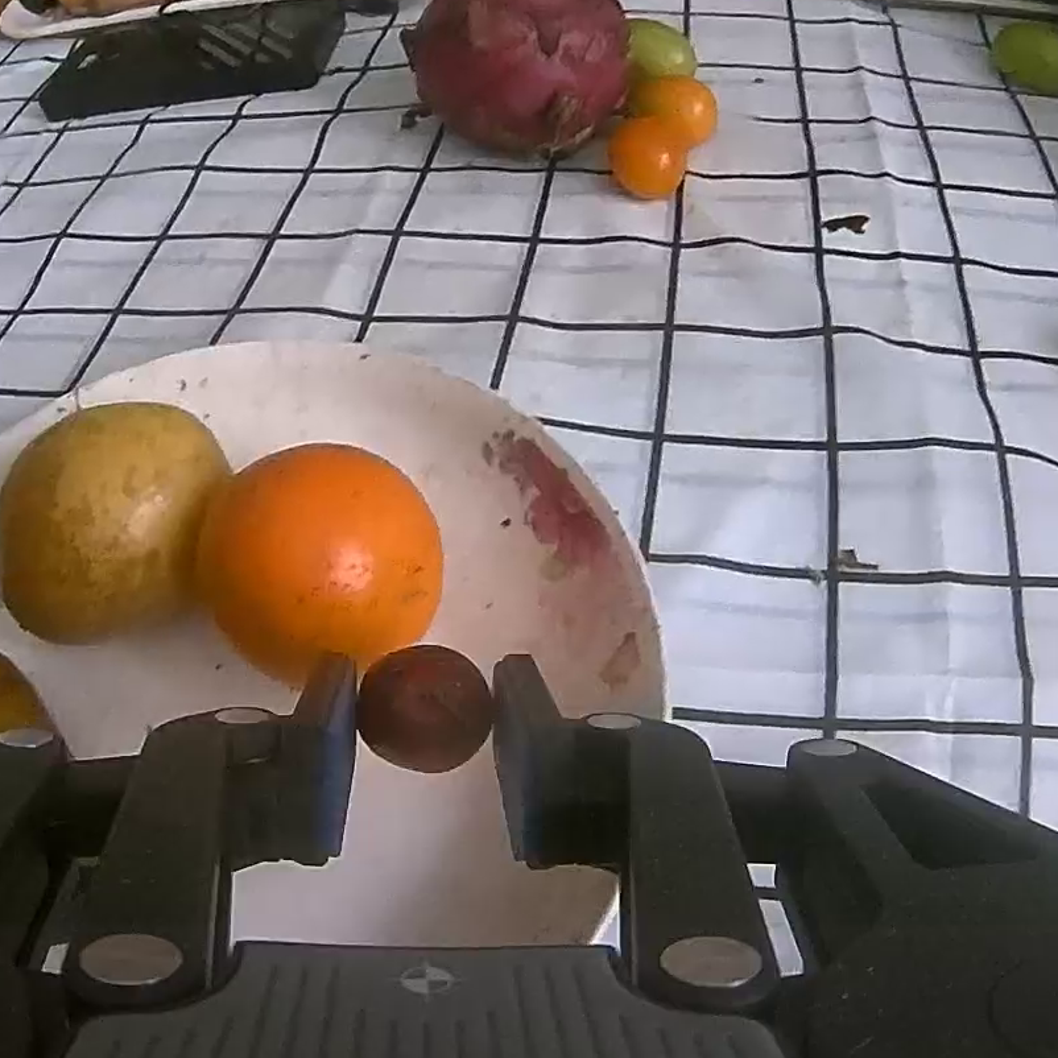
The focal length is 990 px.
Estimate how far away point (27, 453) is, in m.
0.222
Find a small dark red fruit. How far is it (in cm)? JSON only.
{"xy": [425, 710], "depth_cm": 12.7}
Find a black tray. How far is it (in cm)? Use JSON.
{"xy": [201, 57], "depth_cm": 43.7}
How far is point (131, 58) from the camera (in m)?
0.451
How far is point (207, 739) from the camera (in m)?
0.088
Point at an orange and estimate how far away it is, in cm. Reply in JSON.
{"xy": [322, 558], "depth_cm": 19.2}
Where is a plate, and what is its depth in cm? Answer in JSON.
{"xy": [570, 578], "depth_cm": 21.3}
